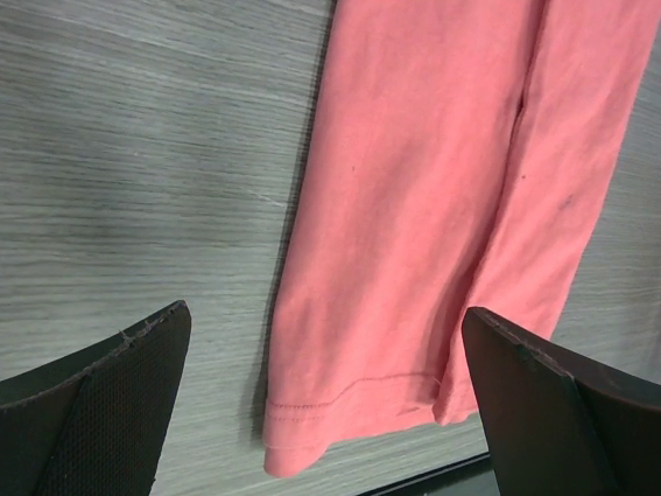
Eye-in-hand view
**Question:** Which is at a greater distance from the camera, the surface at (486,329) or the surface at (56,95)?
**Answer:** the surface at (56,95)

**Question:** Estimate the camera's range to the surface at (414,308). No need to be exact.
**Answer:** ~0.26 meters

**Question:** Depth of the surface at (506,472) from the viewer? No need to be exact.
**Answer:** ~0.11 meters

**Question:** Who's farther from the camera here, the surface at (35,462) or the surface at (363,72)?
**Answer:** the surface at (363,72)

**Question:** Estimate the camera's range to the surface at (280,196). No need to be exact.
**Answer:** ~0.20 meters

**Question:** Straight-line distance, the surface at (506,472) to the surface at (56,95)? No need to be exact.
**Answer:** ~0.17 meters

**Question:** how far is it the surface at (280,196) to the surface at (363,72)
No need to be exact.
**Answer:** ~0.07 meters

